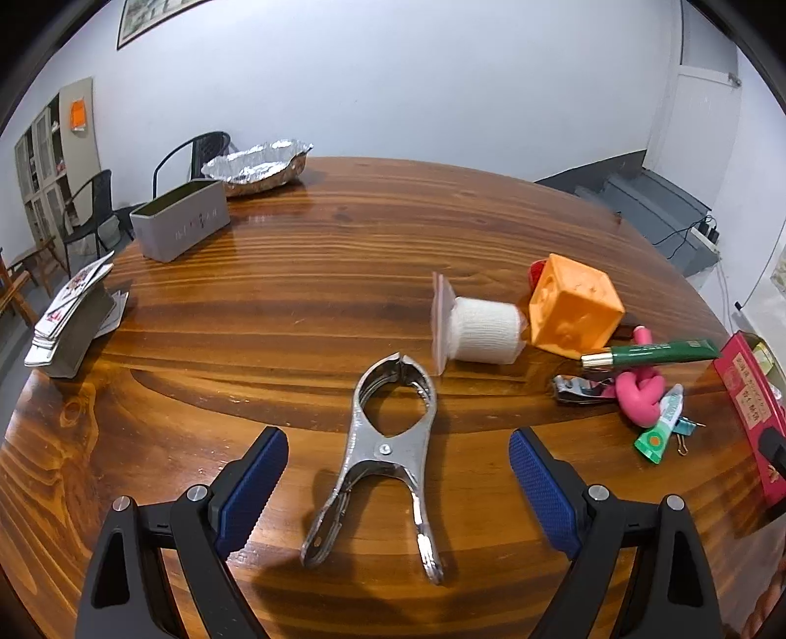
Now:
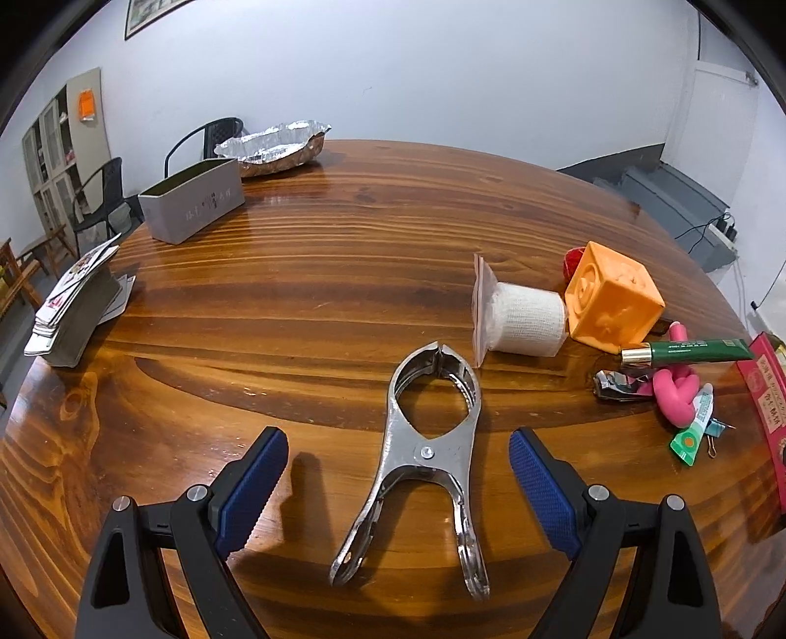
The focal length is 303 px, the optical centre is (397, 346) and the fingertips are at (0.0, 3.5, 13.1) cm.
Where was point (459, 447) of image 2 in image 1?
[413, 445]
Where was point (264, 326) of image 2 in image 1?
[248, 340]
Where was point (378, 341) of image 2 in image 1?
[349, 353]
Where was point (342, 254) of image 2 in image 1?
[320, 273]
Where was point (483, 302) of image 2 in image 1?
[443, 315]
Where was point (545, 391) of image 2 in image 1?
[504, 396]
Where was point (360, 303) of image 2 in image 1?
[334, 318]
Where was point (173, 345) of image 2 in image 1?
[165, 358]
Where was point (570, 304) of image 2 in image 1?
[533, 314]
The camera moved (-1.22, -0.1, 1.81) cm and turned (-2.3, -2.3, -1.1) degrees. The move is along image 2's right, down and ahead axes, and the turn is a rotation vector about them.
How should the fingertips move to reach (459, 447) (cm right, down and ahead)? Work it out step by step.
In image 1: (413, 445)
Lens distortion: too large to triangulate
Depth ≈ 11.1 cm
Right of the camera ≈ 2.4 cm
Down from the camera ≈ 3.9 cm
From the fingertips = (right, down, depth) - fingertips = (2.4, 3.9, 11.1) - (0.0, 3.5, 13.1) = (2.4, 0.4, -2.0) cm
Between the fingers? maybe
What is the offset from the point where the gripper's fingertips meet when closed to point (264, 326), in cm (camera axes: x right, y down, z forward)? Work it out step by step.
In image 1: (248, 340)
Lens distortion: small
Without the rotation = (248, 340) rotated by (2.3, 2.3, 1.1) degrees = (263, 325)
Shift in x = 263 - 264 = -1 px, too small to triangulate
Depth ≈ 17.3 cm
Right of the camera ≈ -8.2 cm
Down from the camera ≈ -1.2 cm
From the fingertips = (right, down, depth) - fingertips = (-8.2, -1.2, 17.3) - (0.0, 3.5, 13.1) = (-8.2, -4.7, 4.2) cm
Between the fingers? no
